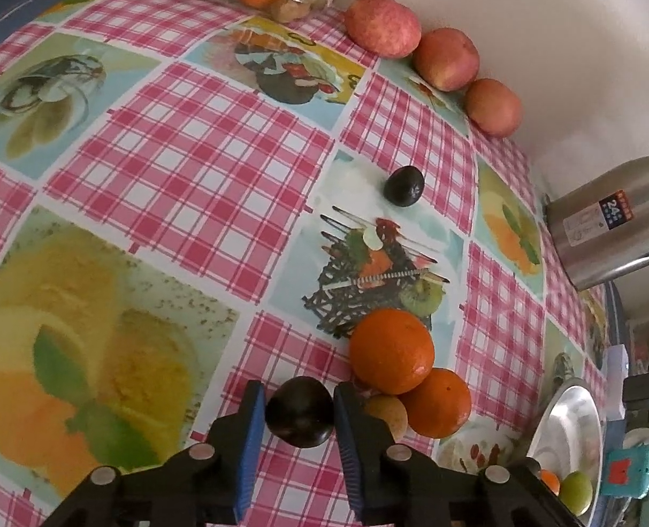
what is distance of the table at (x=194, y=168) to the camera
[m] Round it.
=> The range from the camera to the table at (x=194, y=168) is 0.15m.
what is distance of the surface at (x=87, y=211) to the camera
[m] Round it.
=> The range from the camera to the surface at (x=87, y=211) is 0.12m.
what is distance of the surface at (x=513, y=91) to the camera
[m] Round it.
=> The range from the camera to the surface at (x=513, y=91) is 0.34m.
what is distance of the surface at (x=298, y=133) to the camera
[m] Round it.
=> The range from the camera to the surface at (x=298, y=133) is 0.19m.
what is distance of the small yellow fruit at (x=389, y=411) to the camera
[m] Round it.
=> The range from the camera to the small yellow fruit at (x=389, y=411) is 0.13m.
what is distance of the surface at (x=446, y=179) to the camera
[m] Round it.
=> The range from the camera to the surface at (x=446, y=179) is 0.25m.
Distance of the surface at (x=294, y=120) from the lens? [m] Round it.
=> The surface at (x=294, y=120) appears at a camera distance of 0.20m.
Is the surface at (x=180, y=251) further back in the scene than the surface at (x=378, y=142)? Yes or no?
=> no
